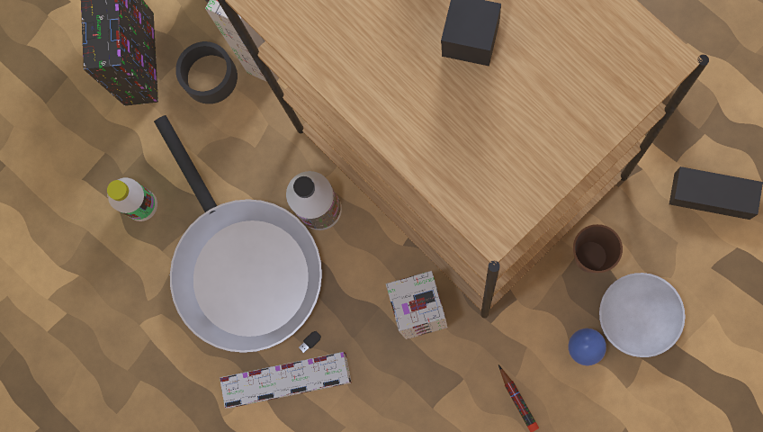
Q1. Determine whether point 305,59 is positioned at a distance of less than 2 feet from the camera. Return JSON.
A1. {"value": false}

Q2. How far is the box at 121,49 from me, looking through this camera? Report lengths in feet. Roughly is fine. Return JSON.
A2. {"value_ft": 5}

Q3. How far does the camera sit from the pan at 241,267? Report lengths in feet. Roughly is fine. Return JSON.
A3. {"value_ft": 6}

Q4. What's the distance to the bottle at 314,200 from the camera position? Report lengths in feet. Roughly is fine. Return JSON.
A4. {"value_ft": 5}

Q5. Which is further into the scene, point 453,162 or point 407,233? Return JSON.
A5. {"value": "point 407,233"}

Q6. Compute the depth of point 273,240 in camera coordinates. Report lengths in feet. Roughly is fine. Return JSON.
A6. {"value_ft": 6}

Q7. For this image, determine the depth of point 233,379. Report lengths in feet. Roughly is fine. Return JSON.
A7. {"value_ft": 5}

